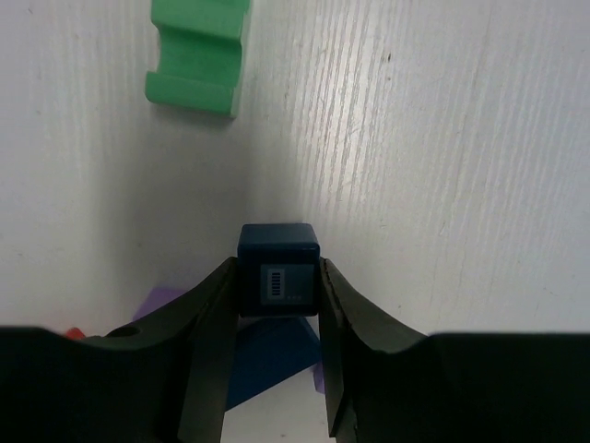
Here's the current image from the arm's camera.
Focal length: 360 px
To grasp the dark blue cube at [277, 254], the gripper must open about 3 cm.
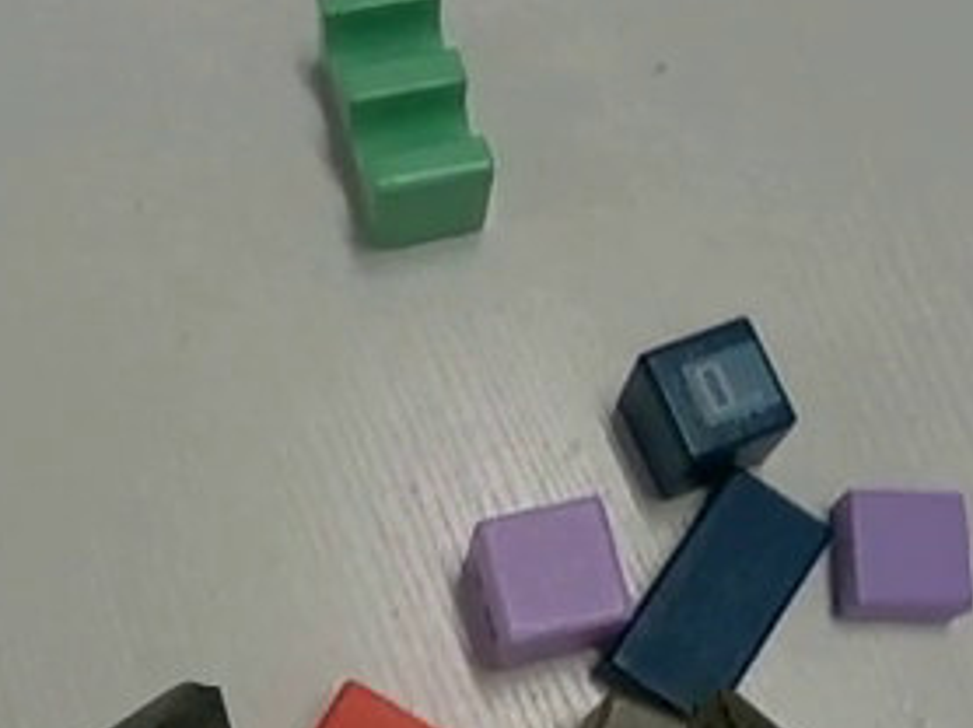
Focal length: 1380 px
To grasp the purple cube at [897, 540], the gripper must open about 3 cm.
